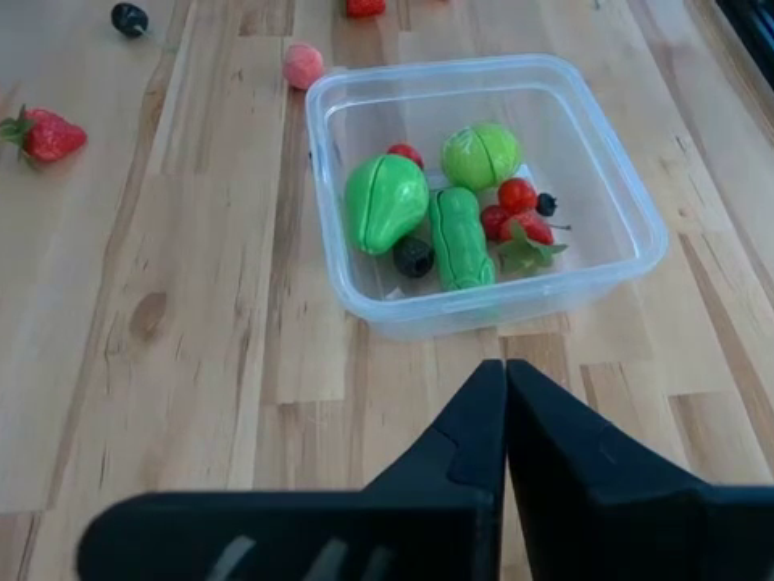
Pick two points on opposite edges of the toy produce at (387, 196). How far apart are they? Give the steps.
Real span ≈ 5.6 cm
Opposite edges: (387, 155), (387, 250)
Span in pixels = 250 - 155 = 95 px
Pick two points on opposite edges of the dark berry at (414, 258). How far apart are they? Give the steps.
Real span ≈ 2.5 cm
Opposite edges: (398, 242), (427, 271)
Span in pixels = √((427 - 398)² + (271 - 242)²) = 41 px
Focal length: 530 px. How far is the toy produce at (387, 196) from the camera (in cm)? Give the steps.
Depth = focal length · real span / span in pixels = 530 · 5.6 / 95 = 31.2 cm
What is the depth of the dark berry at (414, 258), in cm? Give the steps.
Depth = focal length · real span / span in pixels = 530 · 2.5 / 41 = 32.3 cm
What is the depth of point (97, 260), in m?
0.310
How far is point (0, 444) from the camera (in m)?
0.254
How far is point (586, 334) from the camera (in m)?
0.314
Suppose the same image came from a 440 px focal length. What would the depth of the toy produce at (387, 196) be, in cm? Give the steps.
Depth = focal length · real span / span in pixels = 440 · 5.6 / 95 = 25.9 cm
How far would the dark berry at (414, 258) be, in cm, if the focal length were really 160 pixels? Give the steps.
Depth = focal length · real span / span in pixels = 160 · 2.5 / 41 = 9.8 cm
